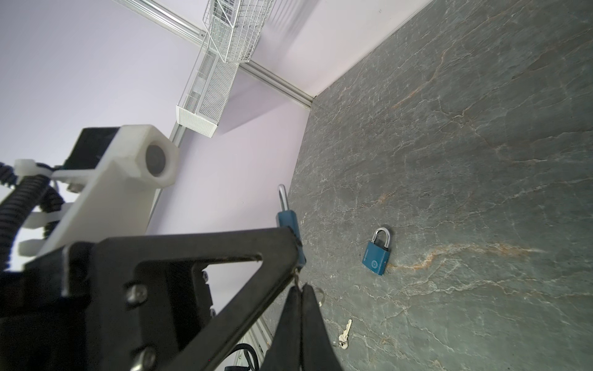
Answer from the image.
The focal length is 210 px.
Name the horizontal side of the loose key at pixel (345, 333), as seen in the picture, where the gripper is.
left
fingertips short of the padlock at pixel (290, 224) after moving the gripper 0.87 cm forward? Answer yes or no.
yes
If the padlock at pixel (290, 224) were pushed to the loose key at pixel (345, 333), would it move closer to the viewer or farther from the viewer?
farther
For reaching the loose key at pixel (345, 333), does the padlock at pixel (290, 224) go up or down in the picture?
down
